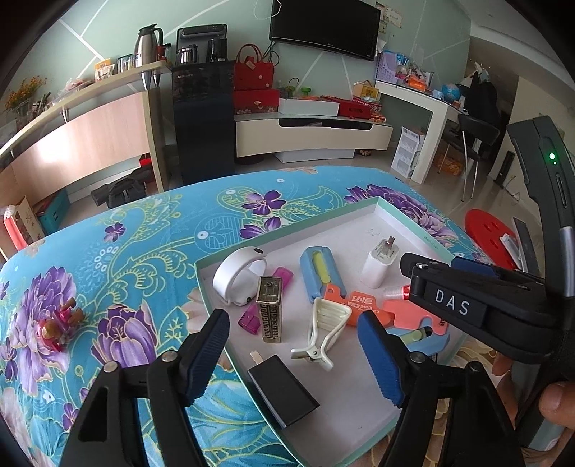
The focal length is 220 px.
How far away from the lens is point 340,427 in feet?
0.457

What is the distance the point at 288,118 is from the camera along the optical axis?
1.173m

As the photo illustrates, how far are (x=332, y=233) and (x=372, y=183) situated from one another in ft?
0.637

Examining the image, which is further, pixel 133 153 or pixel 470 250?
pixel 133 153

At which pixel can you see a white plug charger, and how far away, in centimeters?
[378,264], 21.6 centimeters

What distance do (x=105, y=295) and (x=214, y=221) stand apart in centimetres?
18.6

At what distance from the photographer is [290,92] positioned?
4.294 ft

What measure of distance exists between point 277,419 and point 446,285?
0.129m

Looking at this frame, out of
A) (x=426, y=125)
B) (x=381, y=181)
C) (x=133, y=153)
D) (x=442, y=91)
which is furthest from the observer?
(x=426, y=125)

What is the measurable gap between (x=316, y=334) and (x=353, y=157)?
72.05 inches

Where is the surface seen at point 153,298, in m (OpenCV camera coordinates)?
(-0.157, 0.051, 0.212)

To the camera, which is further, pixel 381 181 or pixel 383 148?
pixel 383 148

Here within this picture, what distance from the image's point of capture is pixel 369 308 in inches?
7.80

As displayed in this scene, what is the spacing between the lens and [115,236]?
0.258 meters

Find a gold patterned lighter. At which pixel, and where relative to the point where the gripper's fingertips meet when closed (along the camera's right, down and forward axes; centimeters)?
[270,308], offset (-1.4, 0.1, 0.7)

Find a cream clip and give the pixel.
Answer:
(323,332)

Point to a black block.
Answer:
[283, 389]

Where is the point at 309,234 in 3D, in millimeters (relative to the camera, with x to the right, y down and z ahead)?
(24, -26, 291)

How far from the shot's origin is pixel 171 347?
0.179 meters

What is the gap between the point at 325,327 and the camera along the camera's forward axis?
0.164 m

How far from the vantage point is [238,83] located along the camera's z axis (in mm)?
1038
